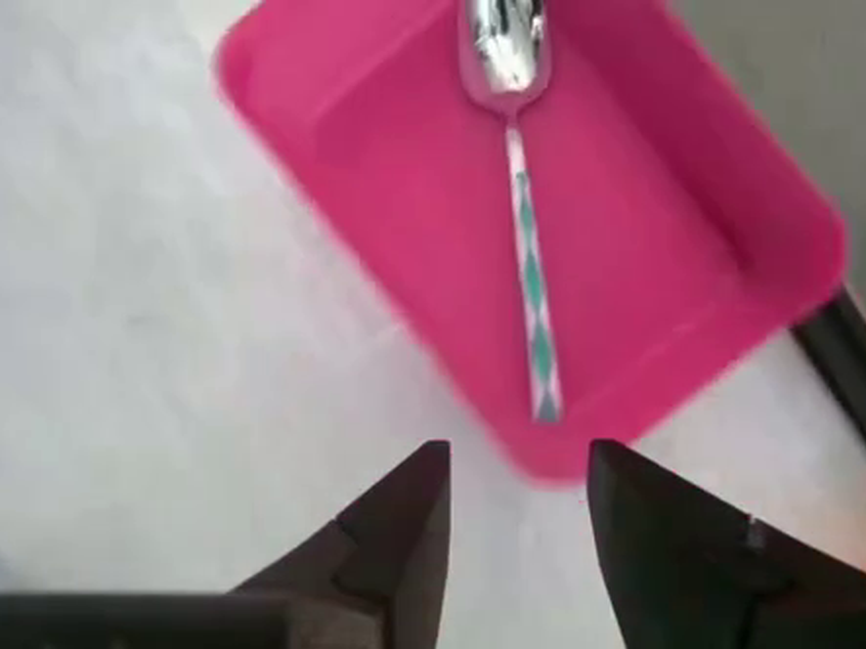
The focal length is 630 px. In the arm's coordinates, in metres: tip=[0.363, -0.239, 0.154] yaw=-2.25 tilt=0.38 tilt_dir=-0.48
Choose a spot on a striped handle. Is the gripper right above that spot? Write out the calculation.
Striped handle: at (542, 352)
Spot straight below the gripper: (511, 406)
Offset right in the picture: about 0.012 m
Offset up in the picture: about 0.021 m
Picture right, in the arm's axes = (cos(yaw), sin(yaw)) = (cos(-2.25), sin(-2.25)) = (-0.628, -0.778)
Picture up, in the arm's axes = (-sin(yaw), cos(yaw)) = (0.778, -0.628)
Move = offset right * picture right + offset up * picture up = 0.012 * (-0.628, -0.778) + 0.021 * (0.778, -0.628) = (0.009, -0.023) m
Goal = tip + move = (0.363, -0.239) + (0.009, -0.023) = (0.372, -0.262) m
Distance to move = sqrt(0.009^2 + (-0.023)^2) = 0.025 m
Lined up (within 0.02 m)? 0.025 >= 0.02, so no
